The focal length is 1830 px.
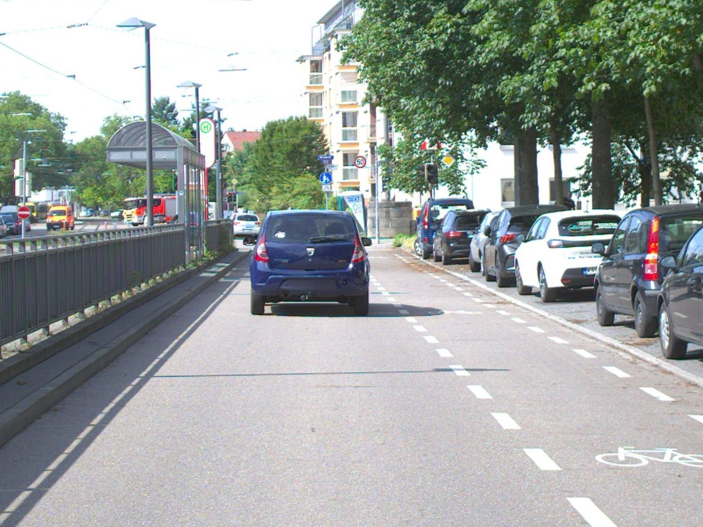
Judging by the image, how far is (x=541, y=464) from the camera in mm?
11116

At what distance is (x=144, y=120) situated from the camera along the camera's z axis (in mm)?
38126

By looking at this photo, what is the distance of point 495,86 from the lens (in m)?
44.4

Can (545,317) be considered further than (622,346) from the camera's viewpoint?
Yes

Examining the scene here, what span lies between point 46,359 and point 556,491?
6.70m

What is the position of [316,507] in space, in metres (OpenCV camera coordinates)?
(-0.18, 1.26, 9.52)

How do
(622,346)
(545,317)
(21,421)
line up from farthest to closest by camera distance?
(545,317) > (622,346) > (21,421)

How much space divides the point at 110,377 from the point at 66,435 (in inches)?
163

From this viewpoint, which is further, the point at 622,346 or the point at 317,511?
the point at 622,346

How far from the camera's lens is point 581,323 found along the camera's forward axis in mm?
24456

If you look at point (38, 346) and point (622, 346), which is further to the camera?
point (622, 346)

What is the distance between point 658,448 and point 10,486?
172 inches

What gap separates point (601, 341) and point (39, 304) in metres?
7.41

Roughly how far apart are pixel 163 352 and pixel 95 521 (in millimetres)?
9966

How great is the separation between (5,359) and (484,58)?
30777 mm

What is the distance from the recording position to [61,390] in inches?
545

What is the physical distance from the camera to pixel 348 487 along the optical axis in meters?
10.1

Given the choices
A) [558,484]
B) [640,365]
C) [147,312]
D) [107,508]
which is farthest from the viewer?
[147,312]

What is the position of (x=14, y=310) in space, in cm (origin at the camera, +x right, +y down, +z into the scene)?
(-276, 38, 1498)

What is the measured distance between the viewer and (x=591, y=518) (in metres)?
9.30

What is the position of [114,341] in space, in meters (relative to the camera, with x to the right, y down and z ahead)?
(-2.44, 0.80, 18.92)

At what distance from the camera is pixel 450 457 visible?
11.4 meters

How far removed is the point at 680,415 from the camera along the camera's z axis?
45.6 feet
